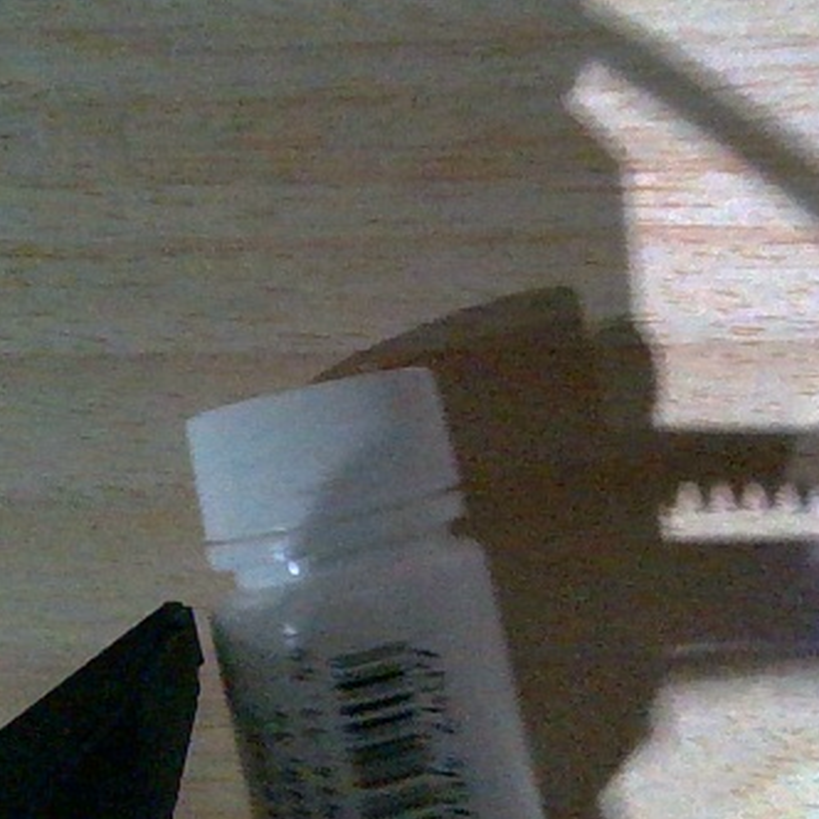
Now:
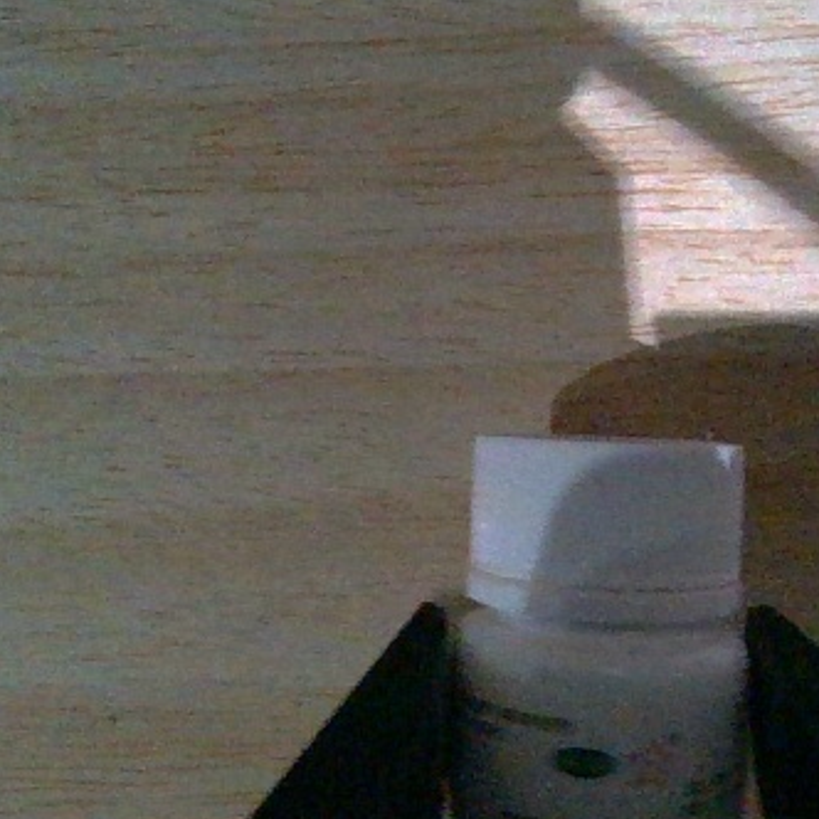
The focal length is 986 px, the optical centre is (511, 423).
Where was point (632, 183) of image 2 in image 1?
[632, 181]
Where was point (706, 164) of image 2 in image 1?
[702, 163]
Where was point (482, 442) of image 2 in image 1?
moved
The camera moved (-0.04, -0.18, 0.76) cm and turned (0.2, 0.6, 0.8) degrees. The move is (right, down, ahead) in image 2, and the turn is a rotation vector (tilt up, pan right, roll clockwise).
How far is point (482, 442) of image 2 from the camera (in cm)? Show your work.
Same point in image 1: it moved, so can't triangulate
Depth ≈ 9.2 cm
